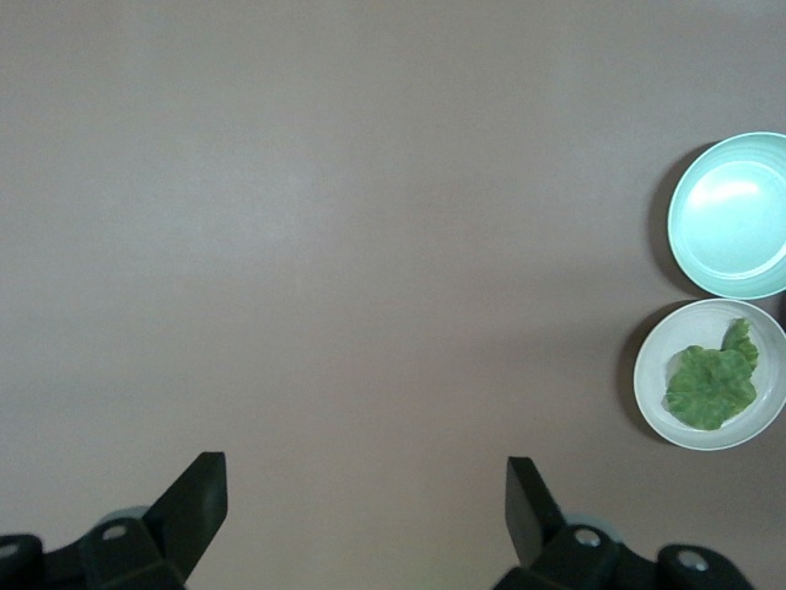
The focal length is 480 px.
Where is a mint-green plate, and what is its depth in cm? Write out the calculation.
Location: (727, 212)
Edges: (727, 139), (727, 296)
Size in the image = 296 − 139 = 157 px
Physical size ≈ 18.7 cm
Distance = focal length × physical size / size in the image = 480 × 18.7 / 157 = 57.2 cm
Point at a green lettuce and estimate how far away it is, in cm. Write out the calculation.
Location: (710, 387)
Edges: (696, 345), (735, 415)
Size in the image = √((735 − 696)² + (415 − 345)²) = 80 px
Physical size ≈ 10.6 cm
Distance = focal length × physical size / size in the image = 480 × 10.6 / 80 = 63.6 cm
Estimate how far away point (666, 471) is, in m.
0.64
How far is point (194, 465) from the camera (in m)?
0.14
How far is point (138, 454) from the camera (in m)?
0.65
